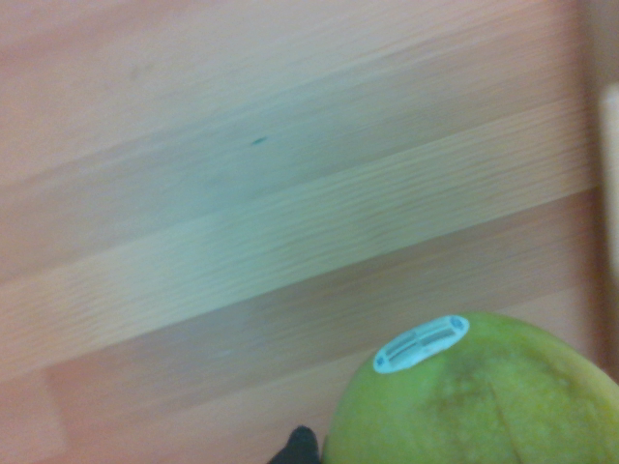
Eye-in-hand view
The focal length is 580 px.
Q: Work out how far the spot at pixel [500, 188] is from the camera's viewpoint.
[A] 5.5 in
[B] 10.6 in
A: B
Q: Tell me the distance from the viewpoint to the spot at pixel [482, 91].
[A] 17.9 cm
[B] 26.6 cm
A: B
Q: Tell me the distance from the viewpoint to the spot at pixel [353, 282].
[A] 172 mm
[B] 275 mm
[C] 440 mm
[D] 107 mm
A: B
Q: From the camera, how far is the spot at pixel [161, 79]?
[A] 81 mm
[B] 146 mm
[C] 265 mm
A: C
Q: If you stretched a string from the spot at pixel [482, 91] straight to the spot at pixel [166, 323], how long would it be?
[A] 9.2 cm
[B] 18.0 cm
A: B
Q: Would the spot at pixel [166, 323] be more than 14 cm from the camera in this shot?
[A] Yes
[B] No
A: A
